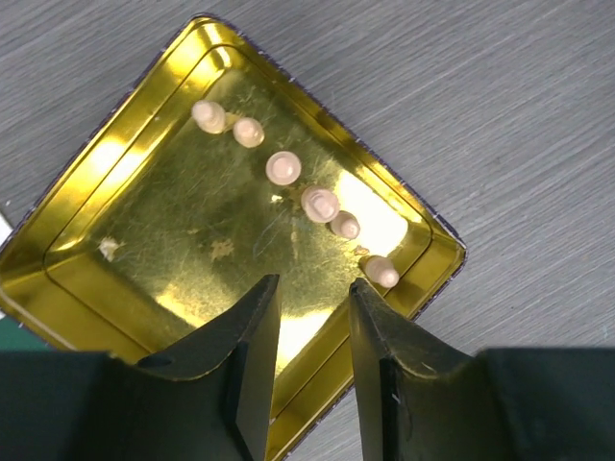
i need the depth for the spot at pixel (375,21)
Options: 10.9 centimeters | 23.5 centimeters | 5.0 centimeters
23.5 centimeters
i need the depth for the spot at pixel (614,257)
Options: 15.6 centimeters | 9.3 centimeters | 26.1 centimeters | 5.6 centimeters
26.1 centimeters
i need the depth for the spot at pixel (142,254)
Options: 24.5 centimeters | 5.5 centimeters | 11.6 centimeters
24.5 centimeters
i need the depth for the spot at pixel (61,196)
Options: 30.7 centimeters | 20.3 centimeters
20.3 centimeters
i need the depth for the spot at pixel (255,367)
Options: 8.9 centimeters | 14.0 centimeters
8.9 centimeters
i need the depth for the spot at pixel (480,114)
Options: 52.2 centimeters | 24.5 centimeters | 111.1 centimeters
24.5 centimeters
